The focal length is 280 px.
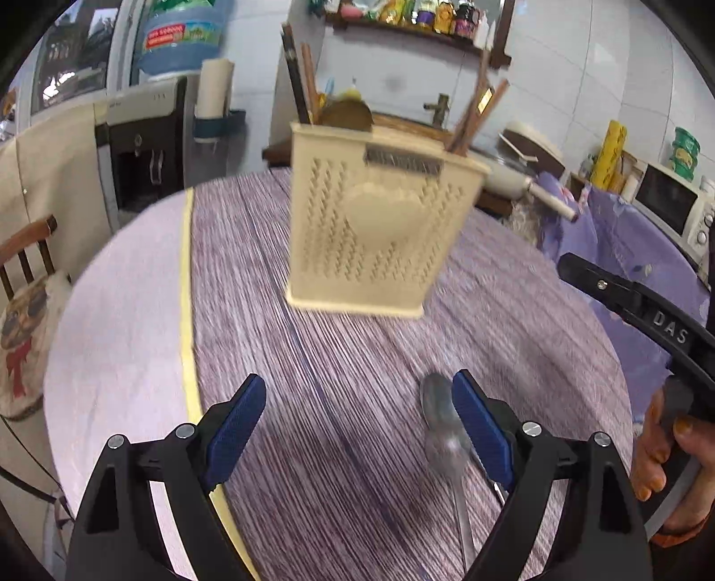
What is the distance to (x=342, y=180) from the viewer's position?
16.7 cm

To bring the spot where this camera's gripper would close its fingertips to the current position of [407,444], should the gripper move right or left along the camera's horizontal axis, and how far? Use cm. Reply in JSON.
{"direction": "right", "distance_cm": 3.4}

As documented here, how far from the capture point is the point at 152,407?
14.2 cm

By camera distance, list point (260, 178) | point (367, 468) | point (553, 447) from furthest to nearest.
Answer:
point (260, 178)
point (367, 468)
point (553, 447)

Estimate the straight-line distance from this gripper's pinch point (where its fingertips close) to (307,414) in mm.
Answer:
70

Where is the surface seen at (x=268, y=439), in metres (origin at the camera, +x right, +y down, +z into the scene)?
(-0.058, 0.089, 0.153)

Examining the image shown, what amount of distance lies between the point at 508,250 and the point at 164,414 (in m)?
0.539

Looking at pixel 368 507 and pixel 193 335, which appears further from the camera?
pixel 193 335

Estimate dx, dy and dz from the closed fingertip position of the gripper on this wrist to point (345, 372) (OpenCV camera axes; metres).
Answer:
(-0.010, 0.020, 0.075)

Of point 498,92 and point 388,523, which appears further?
point 498,92

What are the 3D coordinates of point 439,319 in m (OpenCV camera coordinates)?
(0.083, 0.020, 0.269)

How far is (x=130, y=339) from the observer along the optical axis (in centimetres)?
17.4

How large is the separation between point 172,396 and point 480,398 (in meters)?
0.192

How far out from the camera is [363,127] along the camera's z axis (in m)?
0.188

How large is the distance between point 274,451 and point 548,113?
147.4 cm

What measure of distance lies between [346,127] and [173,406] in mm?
243

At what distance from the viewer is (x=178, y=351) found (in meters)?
0.182

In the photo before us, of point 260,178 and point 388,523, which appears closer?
point 388,523

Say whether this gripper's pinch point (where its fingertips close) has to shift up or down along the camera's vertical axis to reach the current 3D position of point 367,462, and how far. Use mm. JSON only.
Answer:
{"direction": "down", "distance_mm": 70}

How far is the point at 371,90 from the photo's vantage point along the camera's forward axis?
2.962ft

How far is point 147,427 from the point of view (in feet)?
0.429

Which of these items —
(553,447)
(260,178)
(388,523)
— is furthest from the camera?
(260,178)

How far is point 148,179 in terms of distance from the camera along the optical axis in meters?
0.578

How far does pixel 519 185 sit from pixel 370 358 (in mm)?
759

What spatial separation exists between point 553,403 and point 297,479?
242 millimetres

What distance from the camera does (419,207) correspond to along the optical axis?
18.3cm

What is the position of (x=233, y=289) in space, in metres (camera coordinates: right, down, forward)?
(-0.120, -0.010, 0.244)
